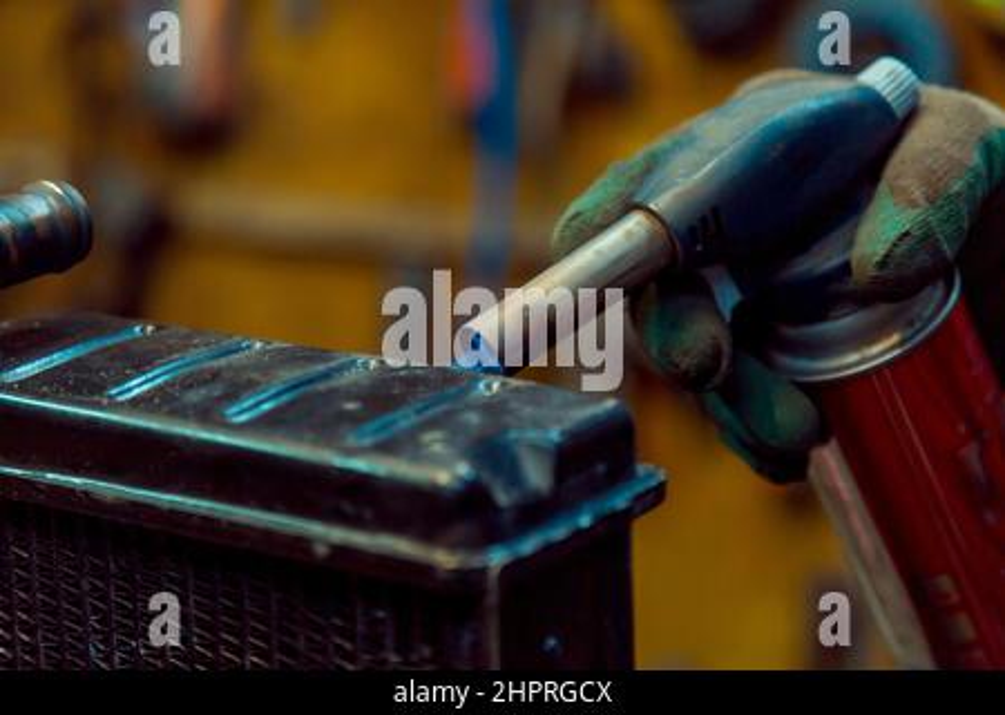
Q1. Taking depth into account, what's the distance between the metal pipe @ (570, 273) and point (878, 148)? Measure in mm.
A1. Roughly 159 millimeters in a straight line.

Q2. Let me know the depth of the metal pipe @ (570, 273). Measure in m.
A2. Roughly 0.812 meters from the viewpoint.

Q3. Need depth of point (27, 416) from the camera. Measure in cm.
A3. Around 78.0 centimeters.

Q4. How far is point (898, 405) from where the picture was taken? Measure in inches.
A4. It's roughly 35.4 inches from the lens.

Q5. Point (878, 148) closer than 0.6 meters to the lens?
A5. Nope

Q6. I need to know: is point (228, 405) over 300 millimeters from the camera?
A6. Yep

